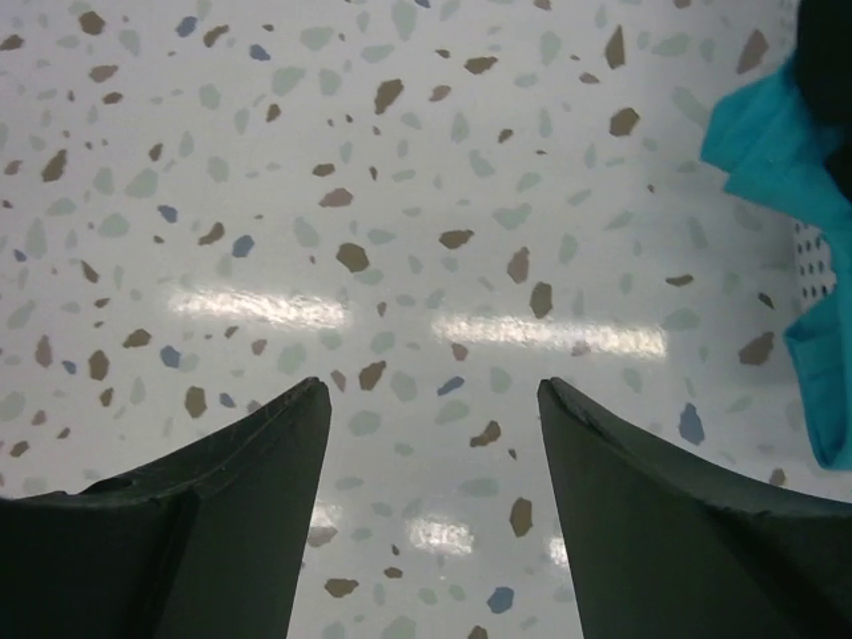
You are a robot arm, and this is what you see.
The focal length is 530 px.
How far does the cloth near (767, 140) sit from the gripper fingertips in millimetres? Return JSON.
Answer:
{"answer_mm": 158}
